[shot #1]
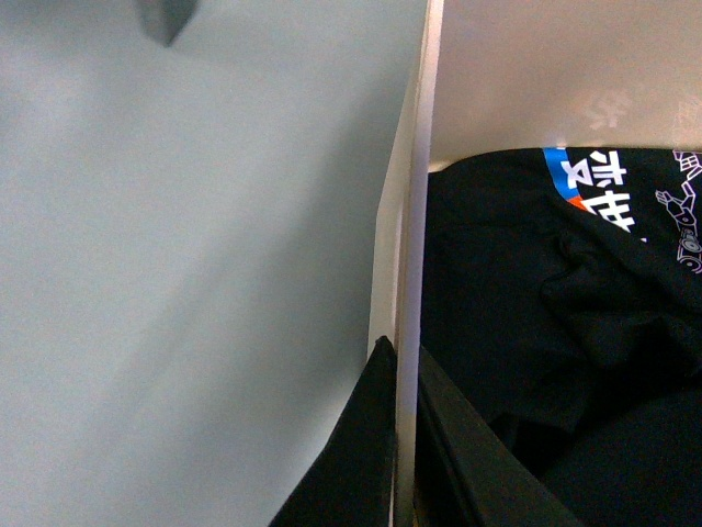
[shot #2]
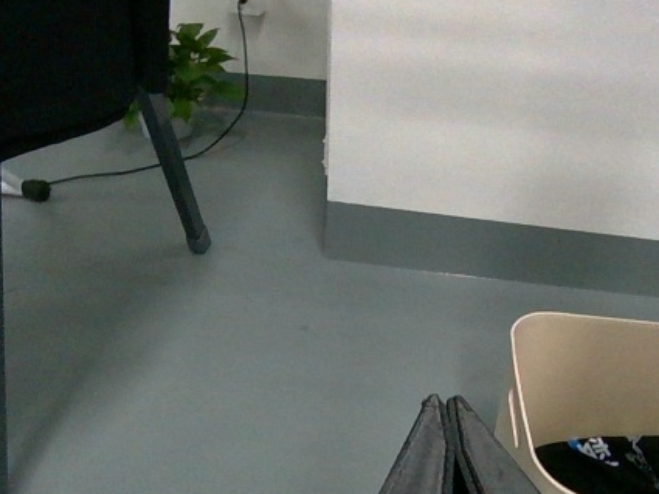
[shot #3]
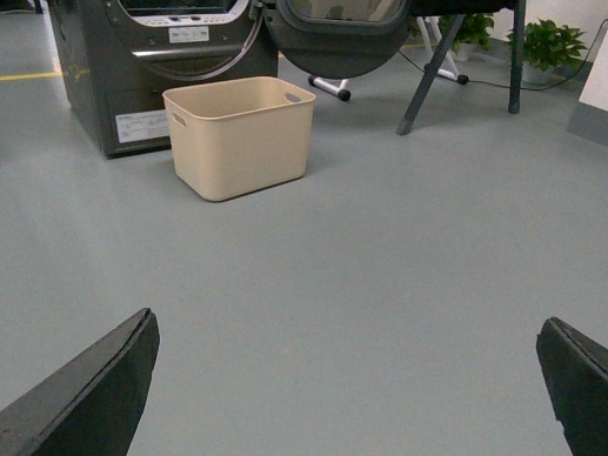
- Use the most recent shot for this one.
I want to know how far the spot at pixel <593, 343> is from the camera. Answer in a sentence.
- From where the picture was taken, the spot at pixel <593, 343> is about 0.090 metres away.
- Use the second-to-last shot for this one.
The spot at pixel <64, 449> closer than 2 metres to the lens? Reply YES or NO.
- YES
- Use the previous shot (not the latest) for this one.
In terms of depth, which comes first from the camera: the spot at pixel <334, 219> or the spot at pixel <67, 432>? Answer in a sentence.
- Looking at the spot at pixel <334, 219> and the spot at pixel <67, 432>, what sits nearer the lens is the spot at pixel <67, 432>.
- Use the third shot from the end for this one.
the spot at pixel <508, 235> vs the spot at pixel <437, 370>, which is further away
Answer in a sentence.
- Of the pair the spot at pixel <508, 235> and the spot at pixel <437, 370>, the one farther out is the spot at pixel <508, 235>.
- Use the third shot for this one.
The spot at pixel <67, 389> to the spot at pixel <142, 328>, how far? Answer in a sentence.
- Taking depth into account, the spot at pixel <67, 389> and the spot at pixel <142, 328> are 0.021 metres apart.
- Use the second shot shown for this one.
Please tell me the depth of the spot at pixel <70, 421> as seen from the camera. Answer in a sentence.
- The spot at pixel <70, 421> appears at a camera distance of 0.826 metres.
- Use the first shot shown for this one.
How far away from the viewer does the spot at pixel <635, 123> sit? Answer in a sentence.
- Looking through the camera, the spot at pixel <635, 123> is about 0.246 metres away.
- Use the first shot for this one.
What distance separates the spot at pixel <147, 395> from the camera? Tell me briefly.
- The spot at pixel <147, 395> sits 0.340 metres from the camera.
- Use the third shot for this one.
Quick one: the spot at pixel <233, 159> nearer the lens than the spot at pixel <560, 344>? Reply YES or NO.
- NO
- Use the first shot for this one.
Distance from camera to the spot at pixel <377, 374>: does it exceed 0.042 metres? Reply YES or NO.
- YES
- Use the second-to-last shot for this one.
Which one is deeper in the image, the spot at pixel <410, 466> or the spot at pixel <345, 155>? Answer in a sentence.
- When the spot at pixel <345, 155> and the spot at pixel <410, 466> are compared by camera distance, the farther is the spot at pixel <345, 155>.
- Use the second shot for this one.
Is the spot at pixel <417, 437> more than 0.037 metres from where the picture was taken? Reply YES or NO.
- YES
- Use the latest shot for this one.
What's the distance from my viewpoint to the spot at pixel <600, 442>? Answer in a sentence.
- The spot at pixel <600, 442> is at a depth of 0.081 metres.
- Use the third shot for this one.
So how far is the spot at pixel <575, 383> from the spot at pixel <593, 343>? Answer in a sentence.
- The real-world distance between the spot at pixel <575, 383> and the spot at pixel <593, 343> is approximately 0.009 metres.
